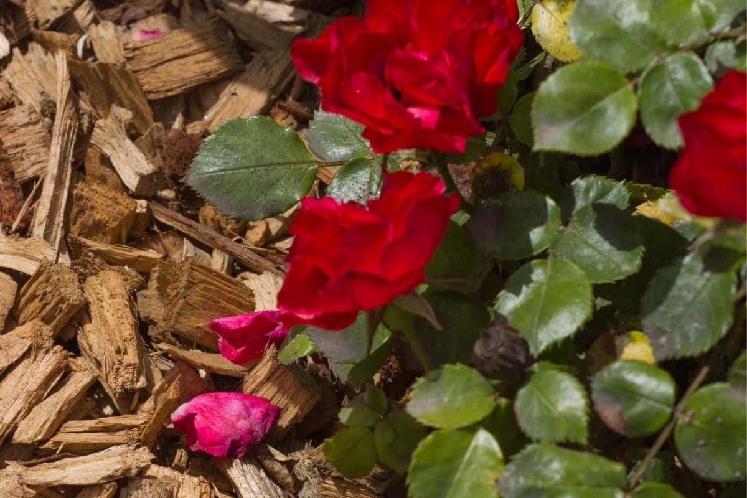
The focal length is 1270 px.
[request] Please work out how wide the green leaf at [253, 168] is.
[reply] 3.8cm
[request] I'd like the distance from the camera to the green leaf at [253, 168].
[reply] 47.0cm
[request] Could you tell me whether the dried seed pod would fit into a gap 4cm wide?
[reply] yes
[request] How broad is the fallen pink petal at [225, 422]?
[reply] 2.6cm
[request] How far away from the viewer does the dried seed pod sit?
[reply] 37.9cm
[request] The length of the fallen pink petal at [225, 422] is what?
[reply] 4.1cm
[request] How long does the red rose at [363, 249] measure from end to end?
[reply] 5.8cm
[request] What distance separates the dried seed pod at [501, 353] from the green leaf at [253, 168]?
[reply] 13.7cm
